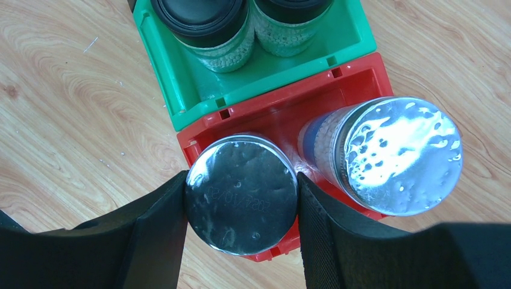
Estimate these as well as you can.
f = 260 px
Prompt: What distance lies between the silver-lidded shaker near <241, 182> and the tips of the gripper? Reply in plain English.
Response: The silver-lidded shaker near <241, 182> sits 0.029 m from the gripper's fingertips.

